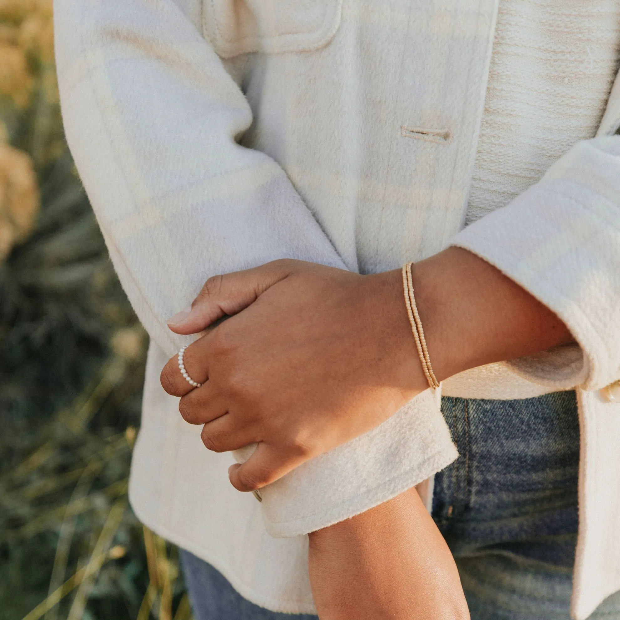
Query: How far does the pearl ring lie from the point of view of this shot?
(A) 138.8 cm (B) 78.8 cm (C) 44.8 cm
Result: (C) 44.8 cm
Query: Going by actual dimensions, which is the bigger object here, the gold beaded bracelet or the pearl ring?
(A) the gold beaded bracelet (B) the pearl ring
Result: (A) the gold beaded bracelet
